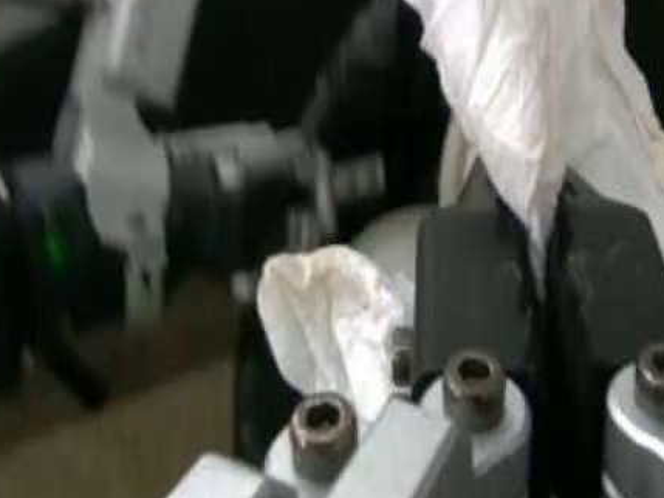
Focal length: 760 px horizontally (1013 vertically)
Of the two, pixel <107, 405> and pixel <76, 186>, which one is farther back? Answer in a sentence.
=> I think pixel <107, 405>.
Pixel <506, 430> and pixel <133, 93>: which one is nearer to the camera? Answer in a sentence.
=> The nearer one is pixel <506, 430>.
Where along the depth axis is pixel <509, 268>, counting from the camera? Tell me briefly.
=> Somewhere near 109 millimetres.
